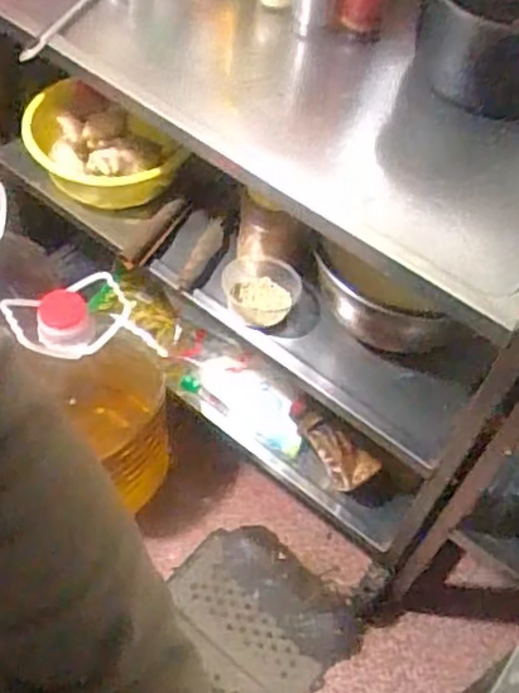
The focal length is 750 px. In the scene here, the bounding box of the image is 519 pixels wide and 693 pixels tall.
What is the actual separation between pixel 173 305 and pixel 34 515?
1.090m

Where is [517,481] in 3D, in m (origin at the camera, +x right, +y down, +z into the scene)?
(0.350, 0.184, 1.014)

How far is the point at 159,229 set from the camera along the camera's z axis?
121.7 cm

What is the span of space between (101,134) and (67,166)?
0.310ft

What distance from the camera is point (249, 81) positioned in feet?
3.737

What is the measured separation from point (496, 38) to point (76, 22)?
55.1 centimetres

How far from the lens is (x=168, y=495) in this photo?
1.442 m

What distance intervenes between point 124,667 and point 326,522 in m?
1.108

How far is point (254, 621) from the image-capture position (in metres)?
1.325

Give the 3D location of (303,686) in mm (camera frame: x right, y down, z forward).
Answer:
(77, 587, 1256)

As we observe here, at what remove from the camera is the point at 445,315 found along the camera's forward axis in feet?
3.138

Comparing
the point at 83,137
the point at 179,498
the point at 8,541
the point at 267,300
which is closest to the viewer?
the point at 8,541

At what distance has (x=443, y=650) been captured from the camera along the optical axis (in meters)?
1.301

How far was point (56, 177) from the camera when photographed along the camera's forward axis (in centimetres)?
115.7

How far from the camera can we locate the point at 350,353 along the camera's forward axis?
1.094m

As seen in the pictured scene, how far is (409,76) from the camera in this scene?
0.998 metres

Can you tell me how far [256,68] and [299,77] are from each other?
76 mm

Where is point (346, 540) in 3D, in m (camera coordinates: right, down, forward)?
(0.164, 0.366, 1.387)

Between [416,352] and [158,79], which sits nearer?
[416,352]

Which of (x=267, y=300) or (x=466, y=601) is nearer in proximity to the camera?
(x=267, y=300)

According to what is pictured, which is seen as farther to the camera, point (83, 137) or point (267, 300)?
point (83, 137)

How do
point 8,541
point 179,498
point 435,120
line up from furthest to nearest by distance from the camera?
point 179,498 > point 435,120 > point 8,541

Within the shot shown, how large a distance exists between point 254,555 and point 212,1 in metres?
0.938
